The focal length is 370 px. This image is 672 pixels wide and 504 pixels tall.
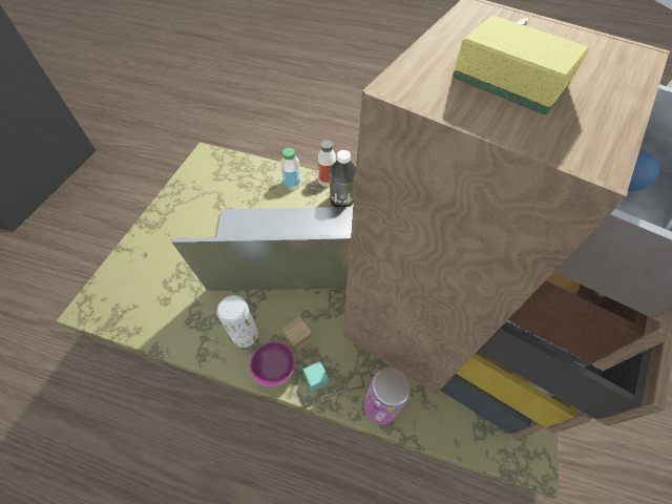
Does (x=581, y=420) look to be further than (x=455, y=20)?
Yes

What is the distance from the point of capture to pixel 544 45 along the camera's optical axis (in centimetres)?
29.9

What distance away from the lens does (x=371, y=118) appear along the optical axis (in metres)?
0.33

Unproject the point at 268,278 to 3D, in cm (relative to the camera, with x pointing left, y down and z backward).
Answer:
(14.1, 5.6, -77.5)

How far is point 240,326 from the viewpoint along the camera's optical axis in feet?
2.19

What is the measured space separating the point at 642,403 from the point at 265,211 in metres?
0.79

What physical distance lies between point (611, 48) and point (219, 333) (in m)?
0.75

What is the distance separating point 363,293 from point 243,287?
1.101ft

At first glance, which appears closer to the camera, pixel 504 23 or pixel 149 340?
pixel 504 23

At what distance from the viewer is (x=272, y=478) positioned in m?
1.15

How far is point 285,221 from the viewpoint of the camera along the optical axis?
923 mm

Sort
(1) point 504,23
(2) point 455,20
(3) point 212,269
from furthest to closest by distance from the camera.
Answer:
(3) point 212,269, (2) point 455,20, (1) point 504,23

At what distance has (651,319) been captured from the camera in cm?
34.1

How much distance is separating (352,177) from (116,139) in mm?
1728

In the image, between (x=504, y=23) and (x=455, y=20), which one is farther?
(x=455, y=20)

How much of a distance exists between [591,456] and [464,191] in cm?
132.1

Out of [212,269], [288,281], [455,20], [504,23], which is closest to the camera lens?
[504,23]

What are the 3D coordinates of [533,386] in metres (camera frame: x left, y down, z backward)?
(-0.285, 0.194, -0.536)

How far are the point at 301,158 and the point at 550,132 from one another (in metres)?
1.75

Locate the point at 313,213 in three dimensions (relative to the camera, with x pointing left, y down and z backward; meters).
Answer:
(0.057, -0.097, -0.937)

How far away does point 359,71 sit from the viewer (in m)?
2.42

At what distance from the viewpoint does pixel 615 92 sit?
1.055 ft

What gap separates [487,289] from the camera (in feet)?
1.32
